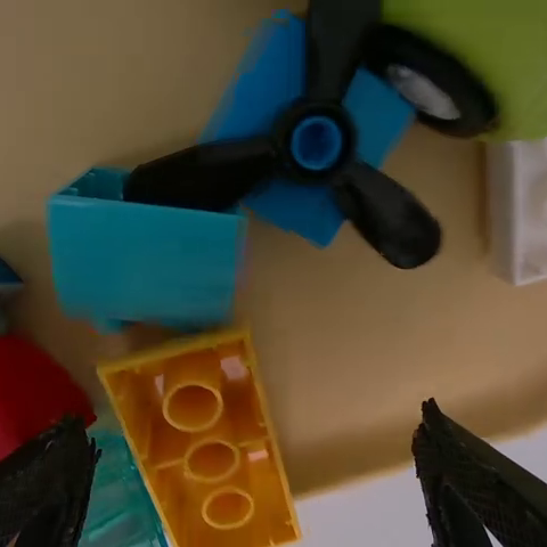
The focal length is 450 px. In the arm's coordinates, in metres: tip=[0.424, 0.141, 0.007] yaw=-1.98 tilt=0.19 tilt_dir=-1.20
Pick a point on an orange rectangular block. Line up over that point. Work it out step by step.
Orange rectangular block: at (212, 459)
Where the gripper would land: (240, 409)
Error right in the picture ~ -0.007 m
Error up in the picture ~ -0.013 m
Picture right, in the arm's axes = (cos(yaw), sin(yaw)) = (cos(-1.98), sin(-1.98)) = (-0.398, -0.917)
Picture up, in the arm's axes = (-sin(yaw), cos(yaw)) = (0.917, -0.398)
Move = error right * picture right + error up * picture up = -0.007 * (-0.398, -0.917) + (-0.013) * (0.917, -0.398) = (-0.009, 0.012) m
New position = tip + move = (0.424, 0.141) + (-0.009, 0.012) = (0.415, 0.153) m
Length of the move = sqrt((-0.009)**2 + 0.012**2) = 0.015 m
Lined up before the move (within 0.02 m)? 0.015 < 0.02, so yes
